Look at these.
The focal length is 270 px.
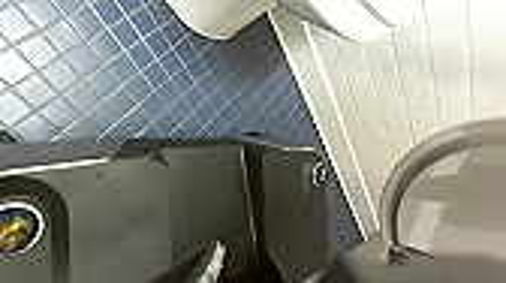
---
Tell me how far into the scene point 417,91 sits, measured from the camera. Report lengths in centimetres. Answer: 64.0
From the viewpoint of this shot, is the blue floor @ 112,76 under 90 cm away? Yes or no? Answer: yes
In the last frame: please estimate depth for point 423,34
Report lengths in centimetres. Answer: 56.0
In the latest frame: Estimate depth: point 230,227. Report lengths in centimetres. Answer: 48.5
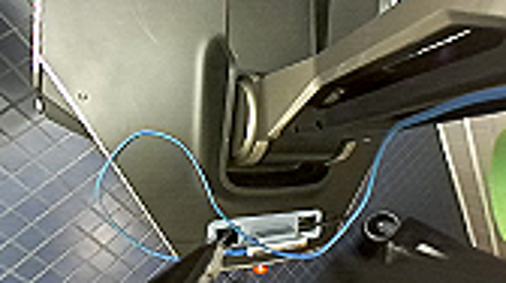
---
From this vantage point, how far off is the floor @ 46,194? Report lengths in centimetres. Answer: 59.0
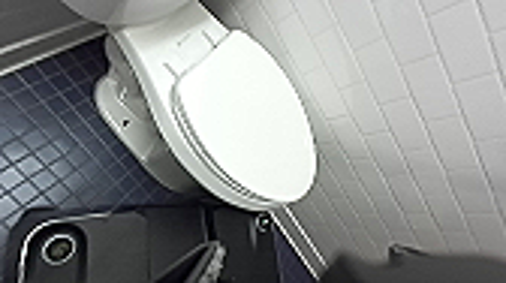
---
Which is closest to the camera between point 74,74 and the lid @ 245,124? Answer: lid @ 245,124
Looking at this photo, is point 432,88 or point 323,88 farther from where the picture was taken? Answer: point 323,88
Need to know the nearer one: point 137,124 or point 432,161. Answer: point 432,161
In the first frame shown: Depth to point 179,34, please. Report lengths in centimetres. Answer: 67.2
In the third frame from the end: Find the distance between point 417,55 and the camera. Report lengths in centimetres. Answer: 59.0
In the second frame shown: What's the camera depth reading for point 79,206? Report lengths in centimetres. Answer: 62.3
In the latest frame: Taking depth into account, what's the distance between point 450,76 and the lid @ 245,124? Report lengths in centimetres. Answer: 45.0
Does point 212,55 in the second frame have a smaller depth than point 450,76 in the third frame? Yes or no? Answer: yes
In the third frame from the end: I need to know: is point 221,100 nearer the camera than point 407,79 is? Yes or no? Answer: no
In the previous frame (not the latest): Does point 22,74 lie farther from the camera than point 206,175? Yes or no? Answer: yes
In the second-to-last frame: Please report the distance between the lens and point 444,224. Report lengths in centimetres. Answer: 133.1
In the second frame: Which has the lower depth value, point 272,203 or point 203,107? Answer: point 203,107
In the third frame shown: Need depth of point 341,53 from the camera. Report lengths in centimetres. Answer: 66.6
